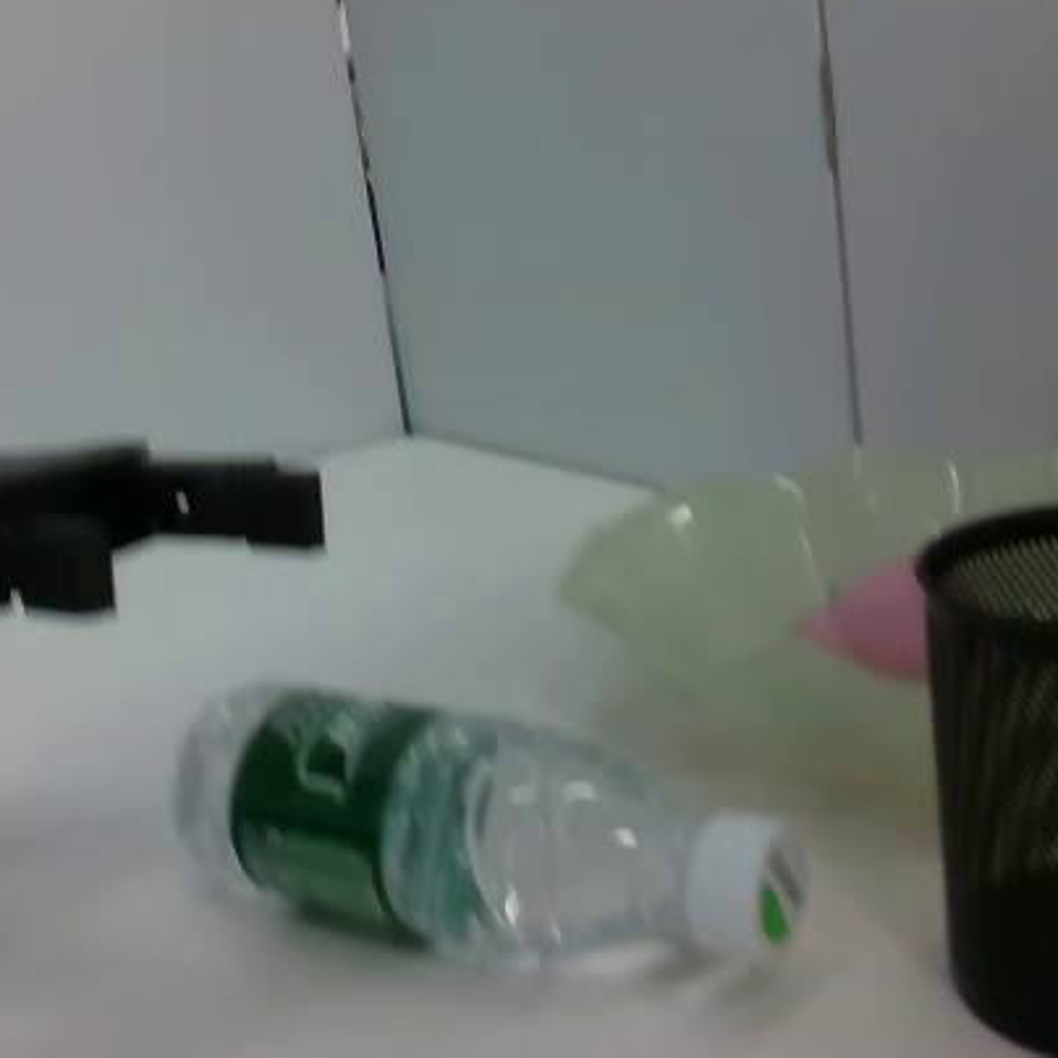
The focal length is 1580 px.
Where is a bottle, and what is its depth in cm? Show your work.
Position in the image: (472, 836)
Edges: (470, 960), (511, 723)
Size in the image = sqrt((511 - 470)**2 + (960 - 723)**2) = 241 px
Actual size ~ 6.1 cm
Depth = focal length * actual size / size in the image = 1580 * 6.1 / 241 = 40.0 cm
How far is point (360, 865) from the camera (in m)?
0.408
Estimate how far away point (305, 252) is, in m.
0.982
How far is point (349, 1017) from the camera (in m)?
0.397
